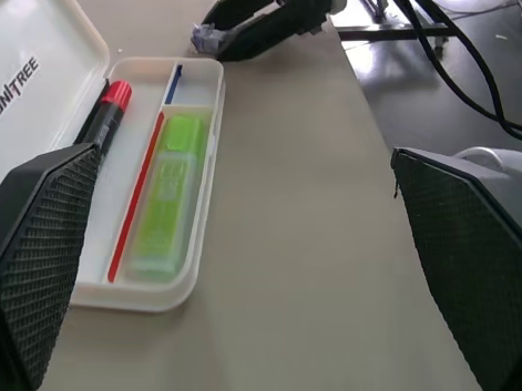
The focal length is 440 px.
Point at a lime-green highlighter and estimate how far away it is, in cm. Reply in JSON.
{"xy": [163, 234], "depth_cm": 21.6}
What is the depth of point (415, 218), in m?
0.094
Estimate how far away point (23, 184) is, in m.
0.073
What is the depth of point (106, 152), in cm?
27.4
